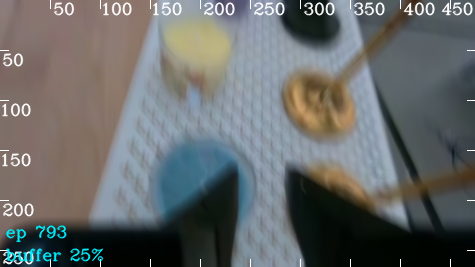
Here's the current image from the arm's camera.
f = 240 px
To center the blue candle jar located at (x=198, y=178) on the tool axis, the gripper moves 3.0 cm left and 0.5 cm down.
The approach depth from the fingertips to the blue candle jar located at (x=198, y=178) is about 0.5 cm.
